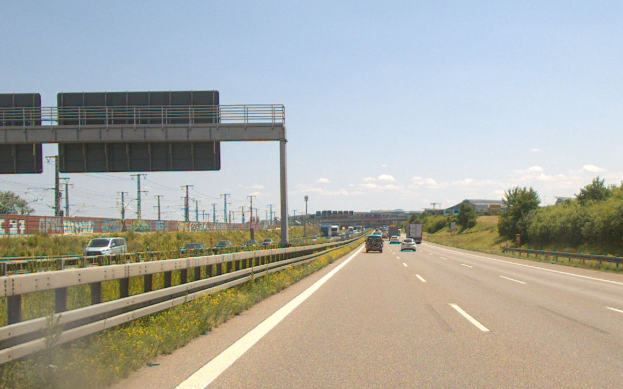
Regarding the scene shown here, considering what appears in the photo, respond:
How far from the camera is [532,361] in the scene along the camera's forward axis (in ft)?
36.1

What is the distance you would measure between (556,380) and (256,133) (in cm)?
3946

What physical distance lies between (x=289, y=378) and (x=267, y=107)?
3903 centimetres

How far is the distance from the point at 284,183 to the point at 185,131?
6108 mm

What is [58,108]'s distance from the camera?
165ft

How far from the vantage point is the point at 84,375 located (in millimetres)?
8206

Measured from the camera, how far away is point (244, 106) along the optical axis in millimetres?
48132

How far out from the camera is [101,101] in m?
50.2

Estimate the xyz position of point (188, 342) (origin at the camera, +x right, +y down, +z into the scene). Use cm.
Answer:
(-177, 205, 1264)

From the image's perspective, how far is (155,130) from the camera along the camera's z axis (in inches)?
1914

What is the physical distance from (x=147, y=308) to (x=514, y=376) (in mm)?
5552

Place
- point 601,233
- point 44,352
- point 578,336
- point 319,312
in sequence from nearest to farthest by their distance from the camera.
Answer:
1. point 44,352
2. point 578,336
3. point 319,312
4. point 601,233

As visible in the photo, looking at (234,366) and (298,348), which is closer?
(234,366)

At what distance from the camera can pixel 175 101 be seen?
163ft

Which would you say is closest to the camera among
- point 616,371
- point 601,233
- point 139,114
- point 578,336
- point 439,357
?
point 616,371

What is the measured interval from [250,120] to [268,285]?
25.2m

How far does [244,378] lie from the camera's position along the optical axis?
32.1 ft

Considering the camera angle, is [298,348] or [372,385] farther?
[298,348]

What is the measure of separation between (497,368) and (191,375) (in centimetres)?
368

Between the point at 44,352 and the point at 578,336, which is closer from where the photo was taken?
the point at 44,352

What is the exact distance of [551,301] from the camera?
22.5 meters

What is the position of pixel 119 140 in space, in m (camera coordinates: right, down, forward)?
(-10.46, -2.78, 48.71)

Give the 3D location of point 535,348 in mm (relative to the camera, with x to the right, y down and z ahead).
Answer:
(3279, 2154, 12399)
